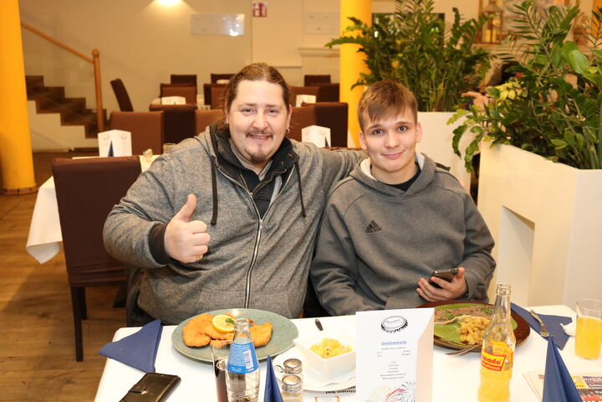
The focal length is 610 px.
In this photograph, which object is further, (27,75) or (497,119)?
(27,75)

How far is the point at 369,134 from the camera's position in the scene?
1.96m

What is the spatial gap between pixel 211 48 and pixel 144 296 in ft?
29.9

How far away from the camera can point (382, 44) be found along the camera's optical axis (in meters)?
5.00

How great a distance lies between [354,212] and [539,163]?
95cm

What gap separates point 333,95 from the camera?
854 centimetres

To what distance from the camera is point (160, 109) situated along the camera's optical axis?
18.8ft

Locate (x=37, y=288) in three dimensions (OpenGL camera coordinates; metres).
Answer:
(-1.71, -0.57, -3.95)

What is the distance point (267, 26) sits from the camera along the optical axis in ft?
34.7

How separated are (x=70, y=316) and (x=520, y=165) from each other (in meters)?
2.58

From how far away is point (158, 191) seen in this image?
192 centimetres

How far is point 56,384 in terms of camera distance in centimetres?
277

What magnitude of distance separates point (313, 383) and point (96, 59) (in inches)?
355

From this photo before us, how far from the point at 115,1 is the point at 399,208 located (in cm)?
950

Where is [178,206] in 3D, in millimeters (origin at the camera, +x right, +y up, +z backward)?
(-386, -17, -1923)

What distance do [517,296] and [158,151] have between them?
2.88 meters

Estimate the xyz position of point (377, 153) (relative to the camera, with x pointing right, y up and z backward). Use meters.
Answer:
(0.24, 0.15, -1.94)

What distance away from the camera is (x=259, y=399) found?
1.25 meters

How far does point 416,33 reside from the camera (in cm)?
454

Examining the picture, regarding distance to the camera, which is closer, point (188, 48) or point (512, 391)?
point (512, 391)

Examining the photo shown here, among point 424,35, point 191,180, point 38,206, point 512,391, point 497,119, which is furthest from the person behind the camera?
point 424,35

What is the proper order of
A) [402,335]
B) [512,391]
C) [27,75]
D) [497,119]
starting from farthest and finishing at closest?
[27,75] > [497,119] > [512,391] > [402,335]

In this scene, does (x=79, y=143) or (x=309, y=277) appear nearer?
(x=309, y=277)
